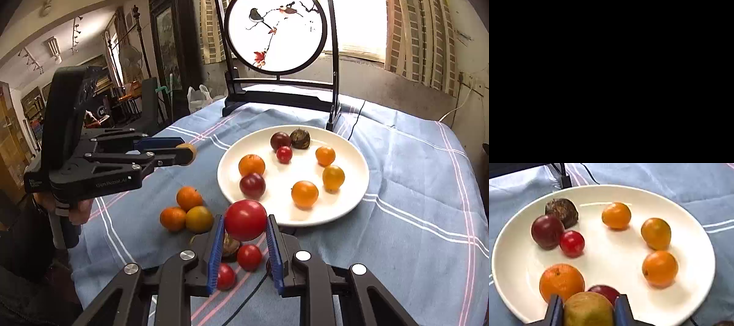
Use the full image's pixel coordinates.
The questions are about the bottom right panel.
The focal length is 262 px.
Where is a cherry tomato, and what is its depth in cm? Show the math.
Location: (571, 243)
Opposite edges: (572, 230), (572, 258)
Size in the image = 258 − 230 = 28 px
Real size ≈ 3.3 cm
Depth = focal length × real size ÷ size in the image = 262 × 3.3 ÷ 28 = 30.9 cm
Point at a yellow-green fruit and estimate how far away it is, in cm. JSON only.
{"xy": [590, 319], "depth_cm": 11.2}
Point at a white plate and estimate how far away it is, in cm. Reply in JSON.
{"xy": [694, 231], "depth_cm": 31.5}
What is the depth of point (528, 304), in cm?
25.6
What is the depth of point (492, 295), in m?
0.286
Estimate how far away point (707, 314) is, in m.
0.250
